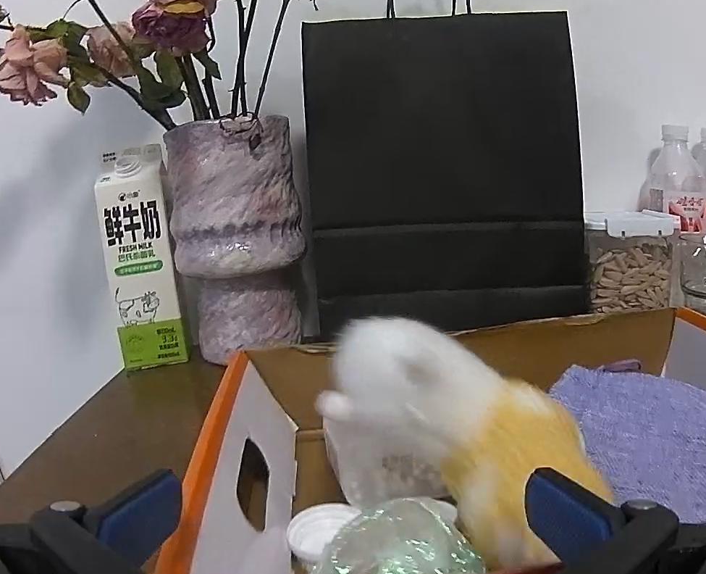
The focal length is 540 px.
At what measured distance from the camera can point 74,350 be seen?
2.189 feet

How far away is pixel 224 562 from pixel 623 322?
1.054ft

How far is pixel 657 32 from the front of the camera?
1.757ft

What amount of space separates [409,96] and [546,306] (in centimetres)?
23.5

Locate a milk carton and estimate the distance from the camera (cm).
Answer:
(139,261), 53.1 cm

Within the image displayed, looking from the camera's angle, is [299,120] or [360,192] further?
[299,120]

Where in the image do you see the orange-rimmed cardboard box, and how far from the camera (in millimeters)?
[215, 427], 242 millimeters

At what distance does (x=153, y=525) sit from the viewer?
0.118 m

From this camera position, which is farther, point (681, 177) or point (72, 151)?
point (72, 151)

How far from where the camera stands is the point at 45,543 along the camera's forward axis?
0.239 ft

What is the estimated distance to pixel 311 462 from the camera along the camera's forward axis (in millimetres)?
332

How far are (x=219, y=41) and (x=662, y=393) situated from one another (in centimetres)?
55.8

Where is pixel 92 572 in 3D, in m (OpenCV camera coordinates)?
(-0.040, 0.042, 0.066)

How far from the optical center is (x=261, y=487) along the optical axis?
25.4 cm

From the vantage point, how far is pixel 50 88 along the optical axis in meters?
0.431

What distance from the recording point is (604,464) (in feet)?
0.787

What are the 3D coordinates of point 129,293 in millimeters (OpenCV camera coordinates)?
(-235, 4, 535)

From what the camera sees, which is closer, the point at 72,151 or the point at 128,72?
the point at 128,72

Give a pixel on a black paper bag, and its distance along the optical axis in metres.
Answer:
(443,167), 0.484 metres

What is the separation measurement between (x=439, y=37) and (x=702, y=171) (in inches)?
13.75

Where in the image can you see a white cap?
(320,525)
